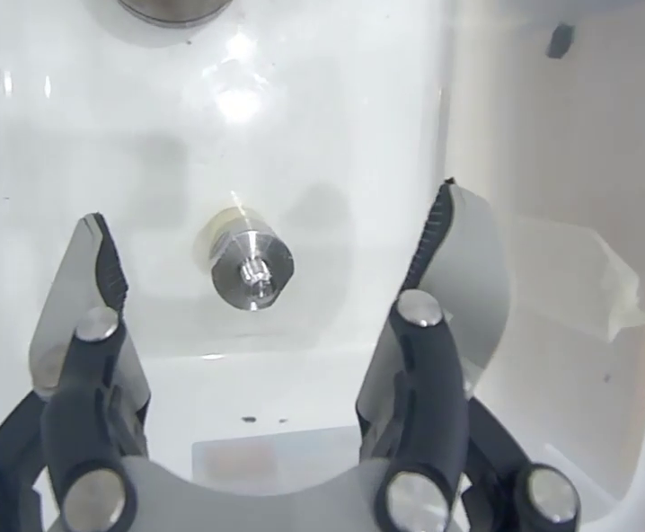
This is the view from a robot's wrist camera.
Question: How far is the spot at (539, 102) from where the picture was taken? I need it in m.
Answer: I'd estimate 0.134 m.

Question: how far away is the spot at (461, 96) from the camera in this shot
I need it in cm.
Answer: About 17.0 cm.

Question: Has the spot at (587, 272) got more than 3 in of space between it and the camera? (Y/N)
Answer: Y

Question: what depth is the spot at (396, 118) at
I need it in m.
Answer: Roughly 0.173 m.

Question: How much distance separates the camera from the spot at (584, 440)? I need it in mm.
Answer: I'd estimate 135 mm.

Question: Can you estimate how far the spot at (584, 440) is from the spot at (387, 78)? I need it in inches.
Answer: Roughly 5.5 in.

